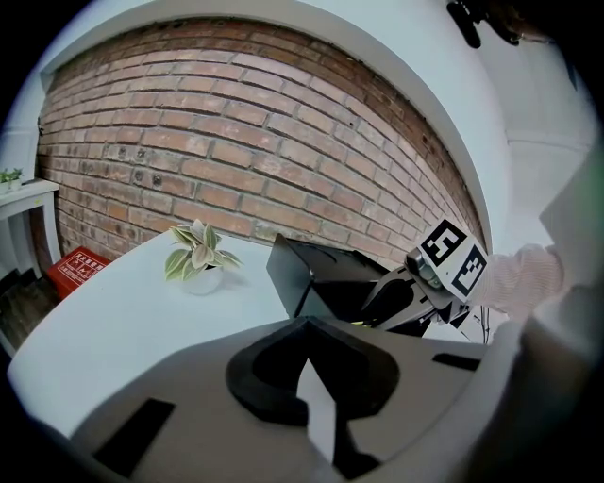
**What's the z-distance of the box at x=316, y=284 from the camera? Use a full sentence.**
The box at x=316, y=284 lies at roughly 16.9 centimeters from the camera.

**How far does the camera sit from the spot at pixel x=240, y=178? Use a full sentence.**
The spot at pixel x=240, y=178 lies at roughly 33.4 centimeters from the camera.

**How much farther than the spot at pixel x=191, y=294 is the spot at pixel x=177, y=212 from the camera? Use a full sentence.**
Compared with the spot at pixel x=191, y=294, the spot at pixel x=177, y=212 is farther from the lens by 15.9 centimeters.

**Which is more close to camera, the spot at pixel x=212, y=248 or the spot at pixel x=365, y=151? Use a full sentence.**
Measured from the camera, the closer of the spot at pixel x=212, y=248 and the spot at pixel x=365, y=151 is the spot at pixel x=212, y=248.

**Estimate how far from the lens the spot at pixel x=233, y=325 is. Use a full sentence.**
In camera coordinates, the spot at pixel x=233, y=325 has a depth of 14.6 centimeters.

